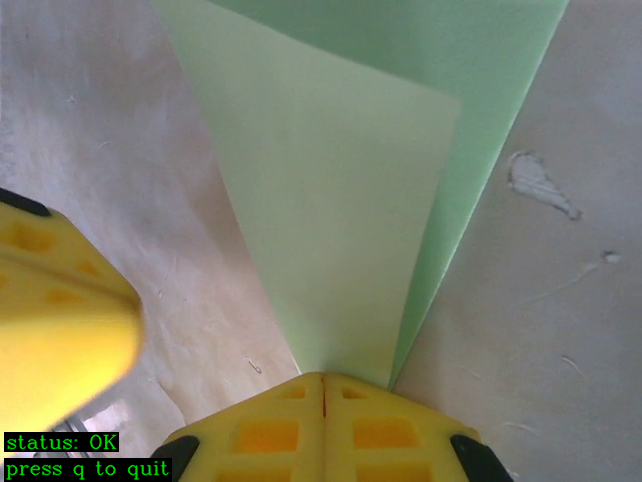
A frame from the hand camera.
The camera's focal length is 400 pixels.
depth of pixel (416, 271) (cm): 7.5
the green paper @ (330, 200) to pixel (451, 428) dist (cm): 4.9
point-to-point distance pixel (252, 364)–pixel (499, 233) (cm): 7.8
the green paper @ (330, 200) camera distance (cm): 8.4
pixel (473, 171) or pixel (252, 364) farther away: pixel (252, 364)
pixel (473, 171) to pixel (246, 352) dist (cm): 8.0
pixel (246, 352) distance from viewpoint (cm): 11.4
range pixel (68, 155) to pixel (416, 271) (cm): 17.3
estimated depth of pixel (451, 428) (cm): 6.6
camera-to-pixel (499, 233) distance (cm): 6.4
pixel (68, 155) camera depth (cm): 17.7
